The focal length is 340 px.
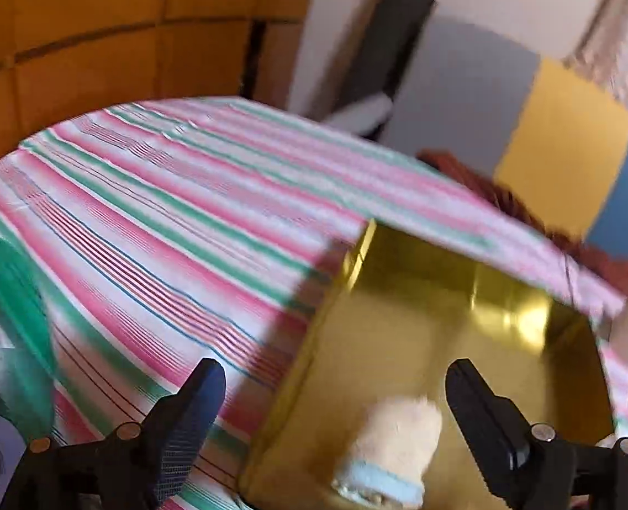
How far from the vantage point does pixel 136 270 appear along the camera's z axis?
279mm

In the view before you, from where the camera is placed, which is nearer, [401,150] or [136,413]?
[136,413]

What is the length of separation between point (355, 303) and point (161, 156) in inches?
13.45

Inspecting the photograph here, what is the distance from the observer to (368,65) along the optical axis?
101.4cm

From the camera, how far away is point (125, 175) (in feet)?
1.266

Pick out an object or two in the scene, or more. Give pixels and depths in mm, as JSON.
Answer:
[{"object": "gold tray", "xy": [458, 291], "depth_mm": 336}, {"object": "sock", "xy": [395, 454], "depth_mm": 157}]

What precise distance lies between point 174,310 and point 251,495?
154mm

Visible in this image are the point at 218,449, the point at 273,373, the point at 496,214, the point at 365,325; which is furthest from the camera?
the point at 496,214

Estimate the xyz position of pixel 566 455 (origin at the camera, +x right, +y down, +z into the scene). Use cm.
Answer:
(5.9, 4.7, 5.3)

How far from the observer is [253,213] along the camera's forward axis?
0.375 metres

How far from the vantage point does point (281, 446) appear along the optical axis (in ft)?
0.645

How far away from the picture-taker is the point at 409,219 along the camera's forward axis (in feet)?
1.410

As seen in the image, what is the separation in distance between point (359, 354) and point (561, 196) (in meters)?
0.958

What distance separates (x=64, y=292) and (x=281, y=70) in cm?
125.6

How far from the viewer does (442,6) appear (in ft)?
3.009

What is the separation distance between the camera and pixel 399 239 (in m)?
0.329

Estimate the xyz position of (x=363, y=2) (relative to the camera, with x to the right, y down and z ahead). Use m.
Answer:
(0.175, -0.989, 1.044)

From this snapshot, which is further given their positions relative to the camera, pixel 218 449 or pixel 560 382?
pixel 560 382
